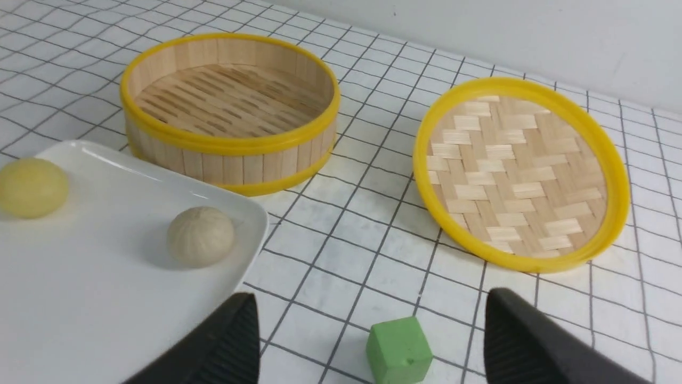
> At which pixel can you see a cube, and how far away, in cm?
(398, 349), 33.3 cm
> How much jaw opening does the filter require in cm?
Filter not visible
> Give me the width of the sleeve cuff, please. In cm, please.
No sleeve cuff in this image
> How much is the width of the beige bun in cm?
5.2 cm
